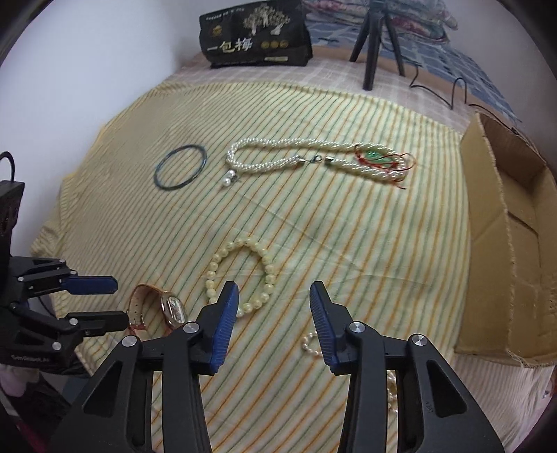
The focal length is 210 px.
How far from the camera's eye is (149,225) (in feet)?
0.664

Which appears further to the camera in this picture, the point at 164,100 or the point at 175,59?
the point at 175,59

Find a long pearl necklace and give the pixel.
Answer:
[313,159]

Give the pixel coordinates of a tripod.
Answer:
(376,38)

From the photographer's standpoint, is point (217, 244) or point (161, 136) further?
point (161, 136)

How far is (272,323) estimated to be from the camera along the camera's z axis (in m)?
0.146

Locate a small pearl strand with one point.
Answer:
(311, 346)

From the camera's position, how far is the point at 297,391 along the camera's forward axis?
0.396ft

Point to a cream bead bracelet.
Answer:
[240, 275]

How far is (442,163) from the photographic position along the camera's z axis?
0.180 m

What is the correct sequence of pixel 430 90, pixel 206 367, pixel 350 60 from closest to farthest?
pixel 206 367 < pixel 430 90 < pixel 350 60

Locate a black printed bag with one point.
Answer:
[256,33]

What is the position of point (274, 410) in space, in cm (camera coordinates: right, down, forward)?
(0.0, 13.0, 11.6)

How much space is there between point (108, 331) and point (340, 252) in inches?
7.74

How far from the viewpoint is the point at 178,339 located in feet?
0.220

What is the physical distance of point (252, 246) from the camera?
169mm

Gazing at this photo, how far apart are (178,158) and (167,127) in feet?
0.301

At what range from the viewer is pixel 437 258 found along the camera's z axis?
5.59 inches

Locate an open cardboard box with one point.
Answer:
[512,244]

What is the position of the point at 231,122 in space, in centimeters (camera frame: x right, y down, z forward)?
(-5.6, -14.3, 25.3)

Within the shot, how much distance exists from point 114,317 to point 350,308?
177mm

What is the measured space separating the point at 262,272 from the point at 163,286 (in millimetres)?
93

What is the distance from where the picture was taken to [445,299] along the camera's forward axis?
0.418 ft
